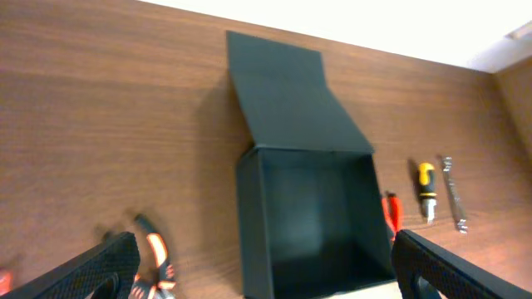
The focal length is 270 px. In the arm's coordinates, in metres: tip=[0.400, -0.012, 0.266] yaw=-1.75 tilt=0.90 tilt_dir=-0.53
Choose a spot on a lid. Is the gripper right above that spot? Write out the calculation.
Lid: pixel (298, 120)
Where the gripper would land: (175, 250)
Offset right in the image: about 0.146 m
Offset up in the image: about 0.186 m
Image right, in the arm's axes = (cos(yaw), sin(yaw)) = (cos(-1.75), sin(-1.75)) = (-0.178, -0.984)
Image up, in the arm's axes = (-sin(yaw), cos(yaw)) = (0.984, -0.178)
Move = offset right * image right + offset up * image up = 0.146 * (-0.178, -0.984) + 0.186 * (0.984, -0.178) = (0.157, -0.177) m
Goal = tip + move = (0.400, -0.012) + (0.157, -0.177) = (0.557, -0.189) m
Length of the move = sqrt(0.157^2 + (-0.177)^2) = 0.237 m
Lined up (within 0.02 m)? 0.237 >= 0.02, so no
